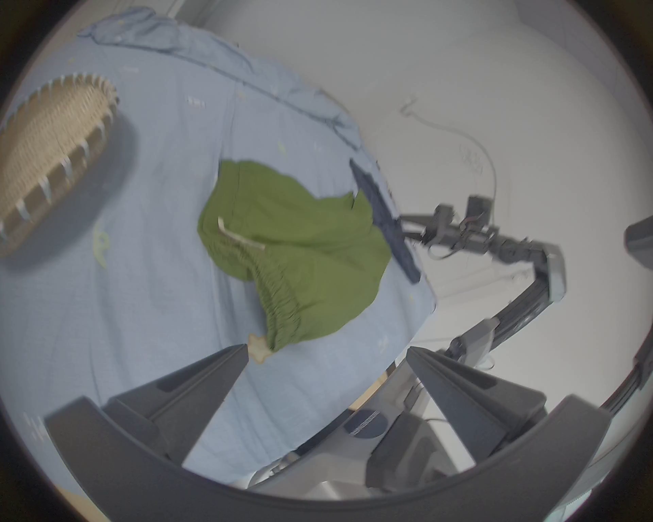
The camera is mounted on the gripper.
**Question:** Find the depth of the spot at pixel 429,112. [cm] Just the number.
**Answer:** 88.1

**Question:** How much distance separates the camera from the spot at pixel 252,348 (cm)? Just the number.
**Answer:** 18.8

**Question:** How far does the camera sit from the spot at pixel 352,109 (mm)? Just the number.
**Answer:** 1406

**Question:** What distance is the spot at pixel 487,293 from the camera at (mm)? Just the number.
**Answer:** 706

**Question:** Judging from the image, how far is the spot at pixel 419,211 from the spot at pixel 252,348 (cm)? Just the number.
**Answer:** 107.9

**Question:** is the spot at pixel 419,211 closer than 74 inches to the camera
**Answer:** yes

